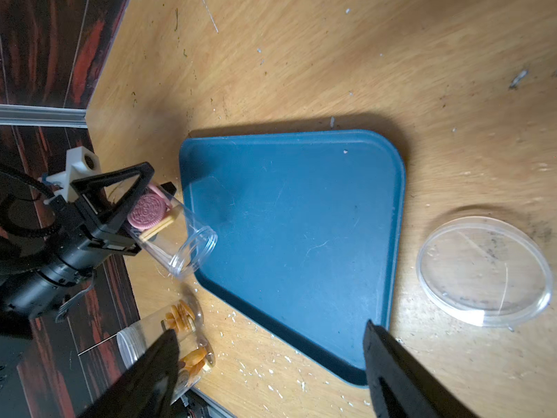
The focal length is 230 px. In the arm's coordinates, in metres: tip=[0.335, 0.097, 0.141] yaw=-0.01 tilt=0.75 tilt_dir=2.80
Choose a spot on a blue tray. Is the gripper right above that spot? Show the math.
Blue tray: at (298, 198)
Spot straight below the gripper: (376, 244)
Offset right in the image ≈ -0.077 m
Offset up in the image ≈ 0.025 m
Image right, in the arm's axes = (cos(yaw), sin(yaw)) = (cos(-0.01), sin(-0.01)) = (1.000, -0.010)
Image up, in the arm's axes = (-sin(yaw), cos(yaw)) = (0.010, 1.000)
Move = offset right × image right + offset up × image up = -0.077 × (1.000, -0.010) + 0.025 × (0.010, 1.000) = (-0.077, 0.026) m
New position = tip + move = (0.335, 0.097) + (-0.077, 0.026) = (0.258, 0.123) m
Length of the move = √((-0.077)² + 0.026²) = 0.081 m
Lined up (within 0.02 m)? 0.081 ≥ 0.02, so no
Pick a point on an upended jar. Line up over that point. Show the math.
Upended jar: at (179, 317)
Spot straight below the gripper: (376, 244)
Offset right in the image ≈ -0.306 m
Offset up in the image ≈ -0.206 m
Image right, in the arm's axes = (cos(yaw), sin(yaw)) = (cos(-0.01), sin(-0.01)) = (1.000, -0.010)
Image up, in the arm's axes = (-sin(yaw), cos(yaw)) = (0.010, 1.000)
Move = offset right × image right + offset up × image up = -0.306 × (1.000, -0.010) + (-0.206) × (0.010, 1.000) = (-0.308, -0.203) m
New position = tip + move = (0.335, 0.097) + (-0.308, -0.203) = (0.027, -0.106) m
Length of the move = √((-0.308)² + (-0.203)²) = 0.369 m
Lined up to begin with (within 0.02 m)? 0.369 ≥ 0.02, so no
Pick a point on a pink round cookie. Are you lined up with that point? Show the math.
Pink round cookie: at (147, 214)
Spot straight below the gripper: (376, 244)
Offset right in the image ≈ -0.217 m
Offset up in the image ≈ 0.002 m
Image right, in the arm's axes = (cos(yaw), sin(yaw)) = (cos(-0.01), sin(-0.01)) = (1.000, -0.010)
Image up, in the arm's axes = (-sin(yaw), cos(yaw)) = (0.010, 1.000)
Move = offset right × image right + offset up × image up = -0.217 × (1.000, -0.010) + 0.002 × (0.010, 1.000) = (-0.217, 0.004) m
New position = tip + move = (0.335, 0.097) + (-0.217, 0.004) = (0.118, 0.101) m
Length of the move = √((-0.217)² + 0.004²) = 0.217 m
Lined up (within 0.02 m)? 0.217 ≥ 0.02, so no
